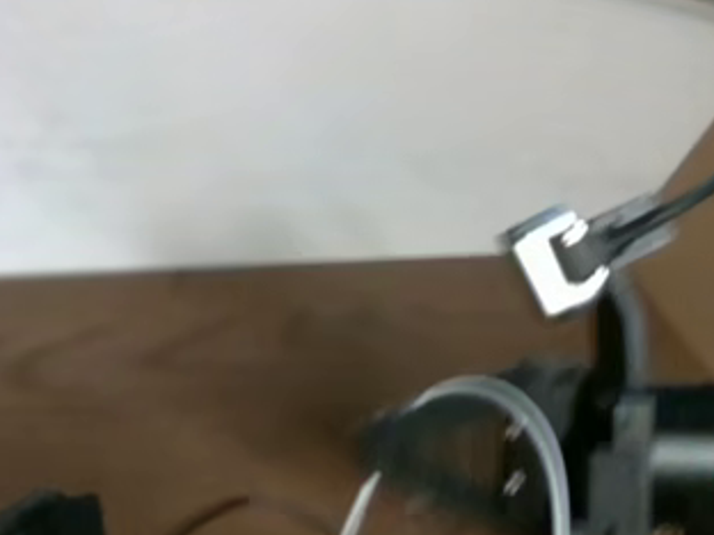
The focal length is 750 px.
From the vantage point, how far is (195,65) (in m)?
0.578

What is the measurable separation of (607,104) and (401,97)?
10.90 inches

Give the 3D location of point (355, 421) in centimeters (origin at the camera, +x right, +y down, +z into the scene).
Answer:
(0.0, 13.9, 67.2)

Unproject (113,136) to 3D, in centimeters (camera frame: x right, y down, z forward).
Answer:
(-18.9, -10.3, 59.2)

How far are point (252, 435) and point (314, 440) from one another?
55 mm

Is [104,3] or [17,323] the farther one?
[17,323]

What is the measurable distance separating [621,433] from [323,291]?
54.8 cm

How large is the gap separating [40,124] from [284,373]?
290 mm

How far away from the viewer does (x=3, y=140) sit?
1.828ft

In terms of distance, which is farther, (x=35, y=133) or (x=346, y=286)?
(x=346, y=286)

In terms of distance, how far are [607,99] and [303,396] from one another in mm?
472

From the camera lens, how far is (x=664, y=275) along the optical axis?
1003 mm

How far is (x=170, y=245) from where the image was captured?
70.2 centimetres

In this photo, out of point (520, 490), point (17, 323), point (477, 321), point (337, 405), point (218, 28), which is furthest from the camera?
point (477, 321)

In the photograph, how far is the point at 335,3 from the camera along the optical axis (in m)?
0.587

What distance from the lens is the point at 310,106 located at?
651mm

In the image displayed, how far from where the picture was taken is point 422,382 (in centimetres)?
73.6

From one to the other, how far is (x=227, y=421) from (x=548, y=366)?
15.48 inches

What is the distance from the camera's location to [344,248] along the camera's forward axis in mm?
813

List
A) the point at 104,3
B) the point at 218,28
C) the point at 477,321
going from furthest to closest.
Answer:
the point at 477,321 > the point at 218,28 > the point at 104,3

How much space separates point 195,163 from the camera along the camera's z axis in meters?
0.646

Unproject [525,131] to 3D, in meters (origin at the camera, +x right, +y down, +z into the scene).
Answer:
(0.183, -0.148, 0.798)

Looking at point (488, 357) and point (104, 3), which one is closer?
point (104, 3)
